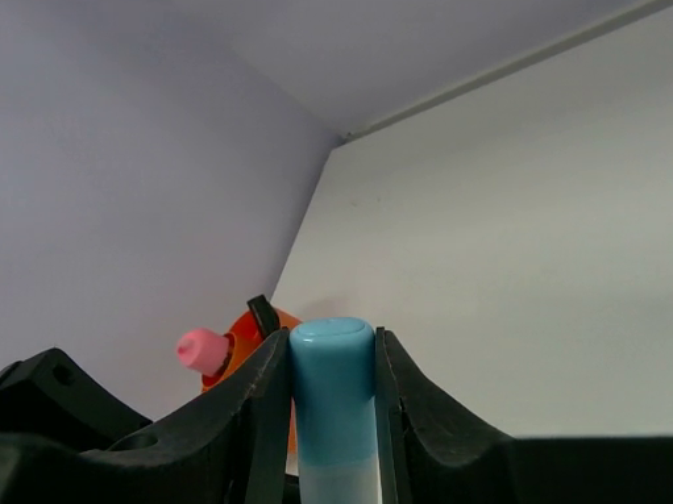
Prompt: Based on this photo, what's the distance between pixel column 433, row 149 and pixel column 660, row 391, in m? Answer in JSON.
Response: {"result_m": 0.393}

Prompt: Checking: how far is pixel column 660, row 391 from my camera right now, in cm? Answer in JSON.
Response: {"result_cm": 30.5}

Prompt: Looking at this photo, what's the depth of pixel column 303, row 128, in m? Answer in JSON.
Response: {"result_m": 0.869}

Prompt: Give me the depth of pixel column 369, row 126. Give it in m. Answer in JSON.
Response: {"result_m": 0.849}

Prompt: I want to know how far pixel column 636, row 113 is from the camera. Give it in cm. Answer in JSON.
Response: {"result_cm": 42.1}

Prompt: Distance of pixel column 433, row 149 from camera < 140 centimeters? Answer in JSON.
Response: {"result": true}

